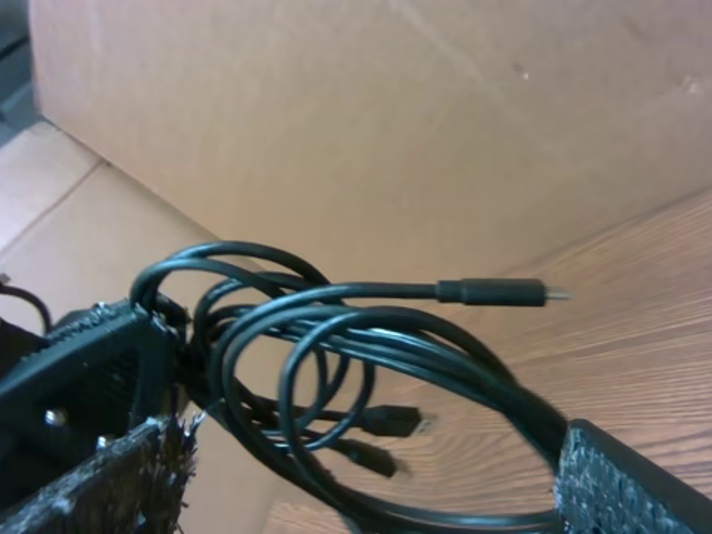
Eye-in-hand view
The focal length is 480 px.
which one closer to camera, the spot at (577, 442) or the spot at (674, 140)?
The spot at (577, 442).
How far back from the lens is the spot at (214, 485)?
Around 94.4 centimetres.
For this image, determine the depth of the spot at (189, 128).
Around 76.0 centimetres.
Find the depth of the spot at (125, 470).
Around 7.3 centimetres.
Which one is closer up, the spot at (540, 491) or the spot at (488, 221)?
The spot at (540, 491).
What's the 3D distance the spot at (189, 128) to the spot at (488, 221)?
Around 47.9 centimetres.
